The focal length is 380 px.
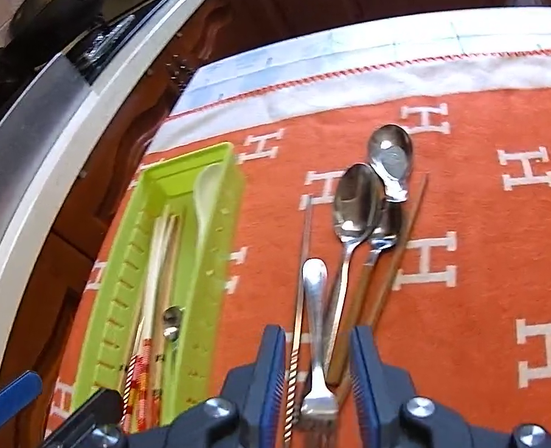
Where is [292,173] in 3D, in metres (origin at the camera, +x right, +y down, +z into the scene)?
(0.016, -0.049, 0.355)

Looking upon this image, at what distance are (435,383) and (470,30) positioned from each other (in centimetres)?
42.7

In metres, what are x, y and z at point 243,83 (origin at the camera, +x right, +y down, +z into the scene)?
(-0.049, -0.201, 0.507)

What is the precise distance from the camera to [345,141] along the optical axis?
1.146ft

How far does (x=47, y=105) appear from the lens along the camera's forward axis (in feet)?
1.495

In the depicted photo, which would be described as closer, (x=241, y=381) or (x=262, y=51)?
(x=241, y=381)

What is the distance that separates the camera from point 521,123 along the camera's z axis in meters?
0.274

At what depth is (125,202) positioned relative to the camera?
1.505 feet

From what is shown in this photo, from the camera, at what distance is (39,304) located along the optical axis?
0.399 metres

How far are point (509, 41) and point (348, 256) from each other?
343 millimetres

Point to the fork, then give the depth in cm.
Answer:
(318,367), 23.2 cm

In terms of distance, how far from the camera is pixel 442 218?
10.24 inches

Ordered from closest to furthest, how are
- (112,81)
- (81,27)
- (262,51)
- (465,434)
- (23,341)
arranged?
(465,434) → (23,341) → (112,81) → (262,51) → (81,27)

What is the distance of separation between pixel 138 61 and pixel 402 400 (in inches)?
24.64

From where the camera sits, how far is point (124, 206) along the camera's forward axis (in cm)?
45.5

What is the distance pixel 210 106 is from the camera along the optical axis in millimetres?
500

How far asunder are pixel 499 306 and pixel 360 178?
142 millimetres

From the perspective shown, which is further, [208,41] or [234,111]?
[208,41]
